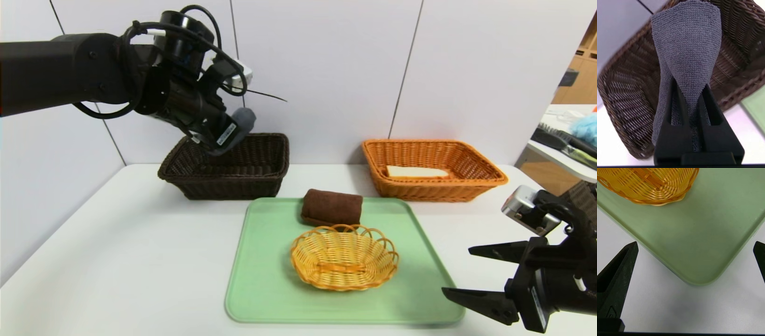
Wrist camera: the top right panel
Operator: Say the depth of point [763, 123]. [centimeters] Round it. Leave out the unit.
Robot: 27
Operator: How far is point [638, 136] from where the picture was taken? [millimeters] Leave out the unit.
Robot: 278
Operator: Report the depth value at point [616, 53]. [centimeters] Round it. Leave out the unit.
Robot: 29
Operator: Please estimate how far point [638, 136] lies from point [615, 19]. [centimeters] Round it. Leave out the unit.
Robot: 21
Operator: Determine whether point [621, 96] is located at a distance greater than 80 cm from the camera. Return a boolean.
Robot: False
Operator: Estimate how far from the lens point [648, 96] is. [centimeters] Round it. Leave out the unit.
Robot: 36
